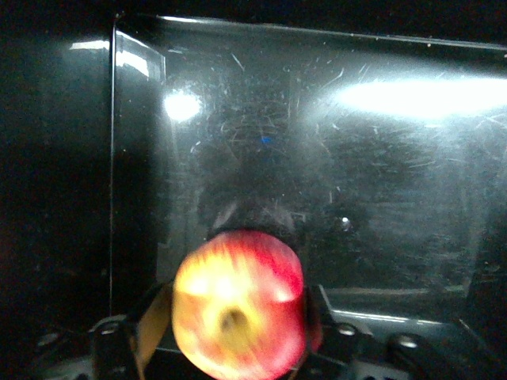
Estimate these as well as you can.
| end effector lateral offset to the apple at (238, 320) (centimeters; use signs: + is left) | -0.3 |
